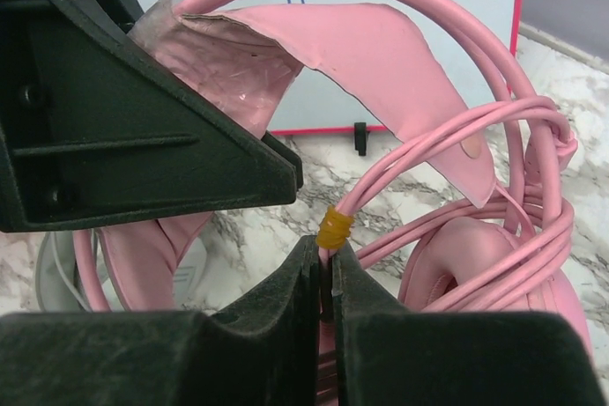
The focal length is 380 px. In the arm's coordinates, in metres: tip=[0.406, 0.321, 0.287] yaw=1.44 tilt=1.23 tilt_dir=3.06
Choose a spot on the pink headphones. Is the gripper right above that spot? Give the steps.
Pink headphones: pixel (397, 79)
Going straight down, the gripper lands at: (372, 304)
Offset right in the picture ≈ 0.029 m
Offset up in the picture ≈ 0.040 m
Picture right, in the arm's axes = (cos(yaw), sin(yaw)) = (cos(1.44), sin(1.44)) = (0.130, 0.991)
Picture up, in the arm's axes = (-sin(yaw), cos(yaw)) = (-0.991, 0.130)
Move = offset right × picture right + offset up × picture up = 0.029 × (0.130, 0.991) + 0.040 × (-0.991, 0.130) = (-0.036, 0.034) m
Target = tip + move = (0.406, 0.321) + (-0.036, 0.034) = (0.370, 0.355) m
Length of the move = √((-0.036)² + 0.034²) = 0.050 m
Lined up (within 0.02 m)? 0.050 ≥ 0.02, so no
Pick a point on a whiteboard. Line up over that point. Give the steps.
Whiteboard: pixel (315, 108)
Going straight down, the gripper lands at: (372, 304)
Offset right in the picture ≈ -0.052 m
Offset up in the picture ≈ 0.207 m
Picture right, in the arm's axes = (cos(yaw), sin(yaw)) = (cos(1.44), sin(1.44)) = (0.130, 0.991)
Picture up, in the arm's axes = (-sin(yaw), cos(yaw)) = (-0.991, 0.130)
Move = offset right × picture right + offset up × picture up = -0.052 × (0.130, 0.991) + 0.207 × (-0.991, 0.130) = (-0.212, -0.025) m
Target = tip + move = (0.406, 0.321) + (-0.212, -0.025) = (0.194, 0.296) m
Length of the move = √((-0.212)² + (-0.025)²) = 0.213 m
Lined up to begin with (within 0.02 m)? 0.213 ≥ 0.02, so no
